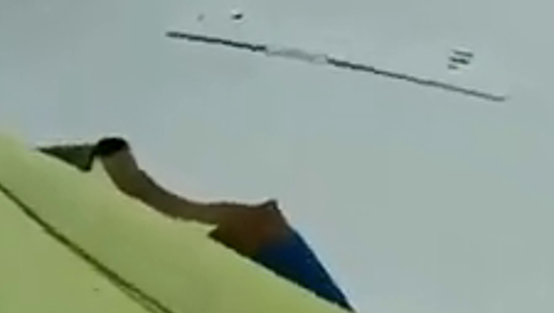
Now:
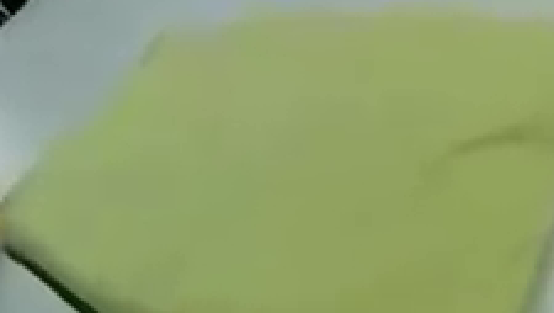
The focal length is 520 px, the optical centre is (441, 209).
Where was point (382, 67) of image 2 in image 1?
out of view
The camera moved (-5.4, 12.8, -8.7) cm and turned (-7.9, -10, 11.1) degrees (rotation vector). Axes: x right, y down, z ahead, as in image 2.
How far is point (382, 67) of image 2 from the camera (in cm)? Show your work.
In image 1: out of view, so can't triangulate
Depth by eye ≈ 24.5 cm
